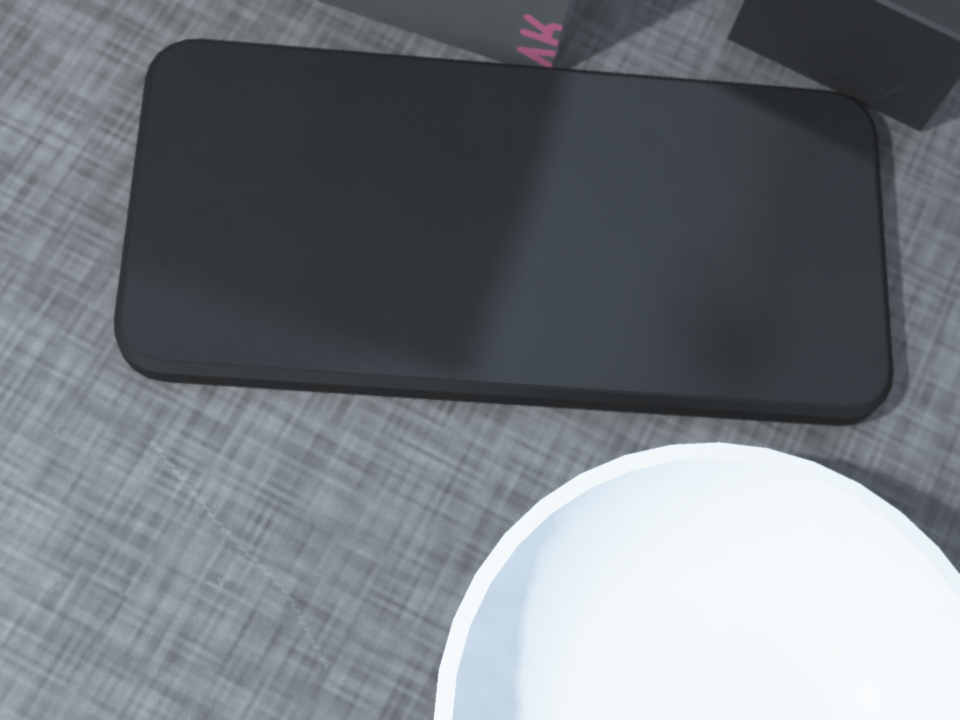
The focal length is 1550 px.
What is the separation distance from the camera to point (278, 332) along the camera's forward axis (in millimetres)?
300

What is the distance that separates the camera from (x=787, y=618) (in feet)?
0.958

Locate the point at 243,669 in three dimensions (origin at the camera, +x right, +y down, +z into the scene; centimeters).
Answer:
(-4.3, 5.7, 28.4)

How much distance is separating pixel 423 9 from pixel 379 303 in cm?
6.7

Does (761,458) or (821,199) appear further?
(821,199)

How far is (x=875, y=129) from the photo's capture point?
0.331 m

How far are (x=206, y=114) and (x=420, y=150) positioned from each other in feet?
0.144

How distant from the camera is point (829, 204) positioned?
0.322 meters

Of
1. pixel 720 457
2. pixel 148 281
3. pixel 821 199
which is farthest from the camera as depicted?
pixel 821 199

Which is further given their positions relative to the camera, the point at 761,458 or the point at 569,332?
the point at 569,332

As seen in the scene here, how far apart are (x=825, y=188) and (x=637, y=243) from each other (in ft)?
0.140

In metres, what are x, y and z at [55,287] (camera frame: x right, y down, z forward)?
(-0.084, -0.014, 0.307)

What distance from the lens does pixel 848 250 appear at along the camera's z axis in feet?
1.044

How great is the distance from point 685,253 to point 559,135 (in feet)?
0.119

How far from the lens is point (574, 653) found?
28.6 centimetres

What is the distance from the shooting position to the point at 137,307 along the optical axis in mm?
299

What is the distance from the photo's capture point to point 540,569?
0.279m
